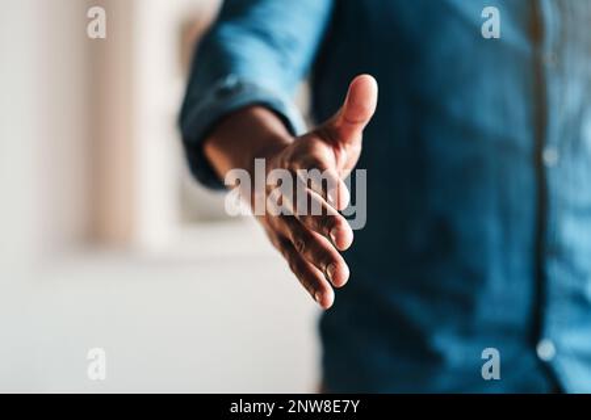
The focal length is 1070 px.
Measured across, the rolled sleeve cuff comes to 0.105 m.
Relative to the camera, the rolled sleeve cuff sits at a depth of 1.053 m.
